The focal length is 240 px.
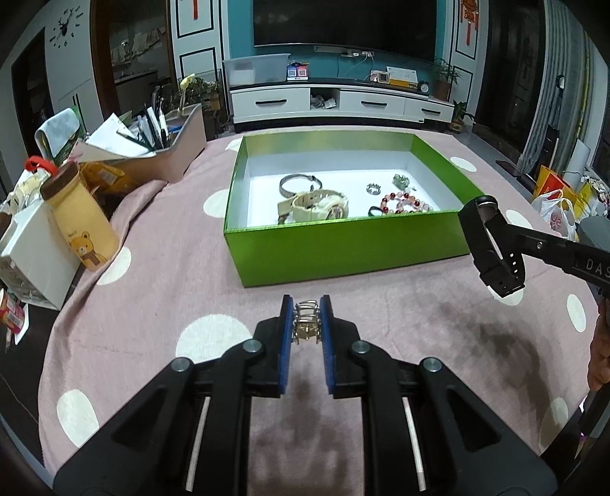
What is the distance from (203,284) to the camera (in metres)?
0.219

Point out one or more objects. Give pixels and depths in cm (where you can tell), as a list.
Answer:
- cream watch (318,204): 24.1 cm
- greenish pendant (401,180): 33.1 cm
- pink dotted tablecloth (160,267): 23.2 cm
- green box (343,244): 19.1 cm
- small silver ring (374,188)
- yellow bear bottle (82,225)

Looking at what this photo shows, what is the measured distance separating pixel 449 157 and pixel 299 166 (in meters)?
0.369

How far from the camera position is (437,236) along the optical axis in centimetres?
20.4

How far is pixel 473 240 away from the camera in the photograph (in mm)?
121

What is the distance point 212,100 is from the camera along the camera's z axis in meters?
1.539

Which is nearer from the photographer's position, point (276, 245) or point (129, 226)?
point (276, 245)

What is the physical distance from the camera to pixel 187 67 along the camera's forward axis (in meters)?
1.394

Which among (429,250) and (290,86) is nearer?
(429,250)

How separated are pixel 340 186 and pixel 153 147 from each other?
1.109 ft

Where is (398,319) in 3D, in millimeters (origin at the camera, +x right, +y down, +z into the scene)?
(85, 70, 192)

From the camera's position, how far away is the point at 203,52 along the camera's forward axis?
133.2 centimetres

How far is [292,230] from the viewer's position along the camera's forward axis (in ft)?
0.563

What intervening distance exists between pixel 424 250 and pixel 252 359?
0.203 m

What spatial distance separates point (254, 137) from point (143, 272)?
23.3 centimetres

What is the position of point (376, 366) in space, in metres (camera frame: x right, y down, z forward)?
(0.024, 0.042, 0.068)

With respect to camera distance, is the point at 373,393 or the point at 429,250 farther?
the point at 429,250

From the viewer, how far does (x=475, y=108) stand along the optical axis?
6.235 feet
